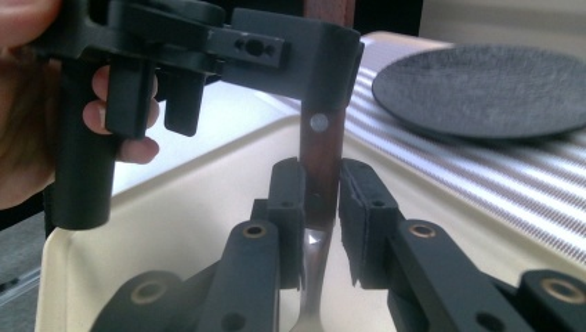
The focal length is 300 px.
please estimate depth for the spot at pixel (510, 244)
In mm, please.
Approximately 179mm.
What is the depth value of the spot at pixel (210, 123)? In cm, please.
Its depth is about 37.7cm.
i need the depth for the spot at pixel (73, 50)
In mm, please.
Around 110mm.
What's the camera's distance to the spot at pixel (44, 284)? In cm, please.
Somewhere near 20.1cm.
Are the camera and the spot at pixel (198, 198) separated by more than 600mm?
No.
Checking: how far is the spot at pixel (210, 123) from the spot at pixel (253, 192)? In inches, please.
I get 6.2in.
